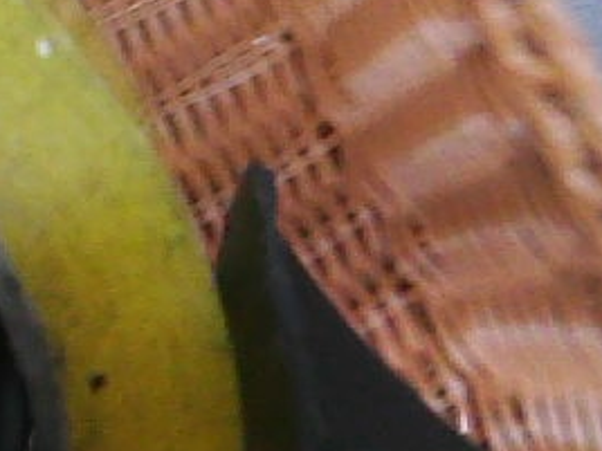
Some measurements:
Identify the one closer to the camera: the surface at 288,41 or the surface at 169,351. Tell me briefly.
The surface at 169,351 is closer to the camera.
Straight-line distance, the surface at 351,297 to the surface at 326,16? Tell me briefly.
About 6.2 cm apart.
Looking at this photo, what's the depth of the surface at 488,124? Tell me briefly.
Approximately 20.5 cm.
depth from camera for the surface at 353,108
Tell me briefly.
Roughly 23.6 cm.
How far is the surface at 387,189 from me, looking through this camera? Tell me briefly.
About 23.9 cm from the camera.
